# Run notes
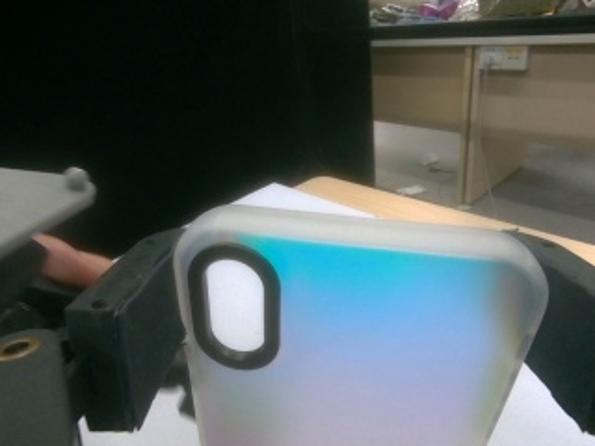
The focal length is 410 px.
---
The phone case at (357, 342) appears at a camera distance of 8 centimetres.
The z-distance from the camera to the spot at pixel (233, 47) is 130 centimetres.
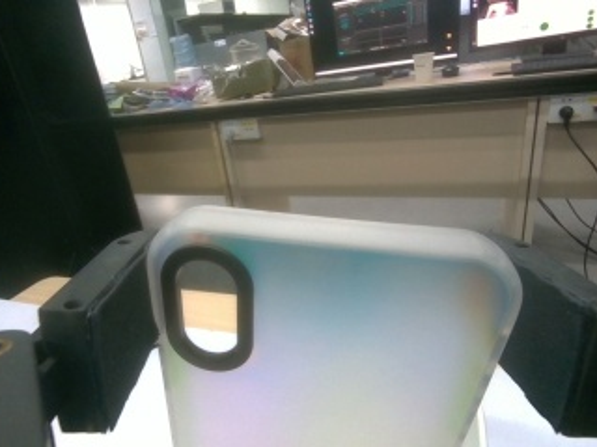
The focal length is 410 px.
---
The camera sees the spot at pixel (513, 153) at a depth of 146 centimetres.
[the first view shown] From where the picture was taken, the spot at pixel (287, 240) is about 7 centimetres away.
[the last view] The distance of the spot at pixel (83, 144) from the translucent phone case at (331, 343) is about 157 centimetres.
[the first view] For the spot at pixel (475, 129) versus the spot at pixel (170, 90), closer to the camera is the spot at pixel (170, 90).
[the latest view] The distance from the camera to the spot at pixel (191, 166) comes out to 187 centimetres.
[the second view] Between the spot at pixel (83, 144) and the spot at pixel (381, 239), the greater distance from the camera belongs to the spot at pixel (83, 144).
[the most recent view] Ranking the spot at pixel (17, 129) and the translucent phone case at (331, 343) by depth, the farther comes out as the spot at pixel (17, 129).
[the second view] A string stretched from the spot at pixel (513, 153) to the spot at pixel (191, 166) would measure 132 centimetres.
